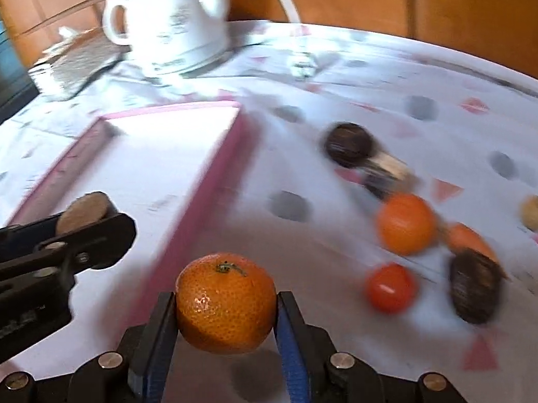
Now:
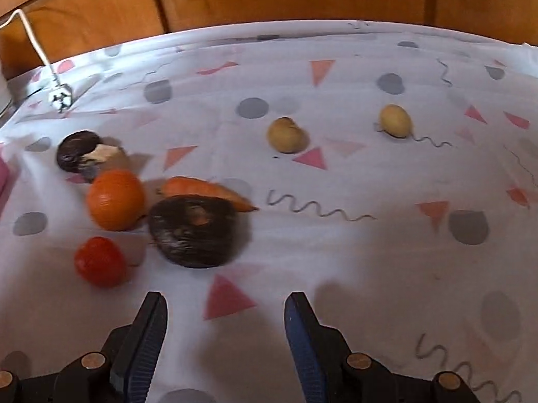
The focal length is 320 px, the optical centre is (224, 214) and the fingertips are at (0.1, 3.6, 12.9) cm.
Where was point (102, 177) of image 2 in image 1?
[404, 200]
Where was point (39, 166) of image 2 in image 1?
[294, 139]
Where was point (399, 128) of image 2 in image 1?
out of view
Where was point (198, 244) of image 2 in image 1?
[482, 304]
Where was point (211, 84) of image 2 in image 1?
[467, 120]
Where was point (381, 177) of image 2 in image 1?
out of view
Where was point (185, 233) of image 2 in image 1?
[475, 292]
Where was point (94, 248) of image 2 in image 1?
[398, 276]
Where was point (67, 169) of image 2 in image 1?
[337, 160]
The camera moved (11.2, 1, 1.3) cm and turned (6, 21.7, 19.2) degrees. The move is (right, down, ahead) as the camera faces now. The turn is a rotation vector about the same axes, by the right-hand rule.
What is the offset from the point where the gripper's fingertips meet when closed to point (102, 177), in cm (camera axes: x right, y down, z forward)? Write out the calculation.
Match in image 1: (404, 200)
Lens distortion: too large to triangulate
Depth by eye ≈ 19.0 cm
Right of the camera ≈ -7.7 cm
Down from the camera ≈ -2.3 cm
Offset = (right, down, depth) - fingertips = (-7.7, -2.3, 19.0) - (0.1, 3.6, 12.9) = (-7.8, -5.9, 6.1) cm
If I closed now, would that point be between the fingertips? no
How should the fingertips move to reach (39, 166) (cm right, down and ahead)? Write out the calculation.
Match in image 1: (294, 139)
Lens distortion: too large to triangulate
Depth by eye ≈ 26.2 cm
Right of the camera ≈ -17.4 cm
Down from the camera ≈ -4.6 cm
Offset = (right, down, depth) - fingertips = (-17.4, -4.6, 26.2) - (0.1, 3.6, 12.9) = (-17.5, -8.2, 13.3) cm
If I closed now, would that point be between the fingertips? no
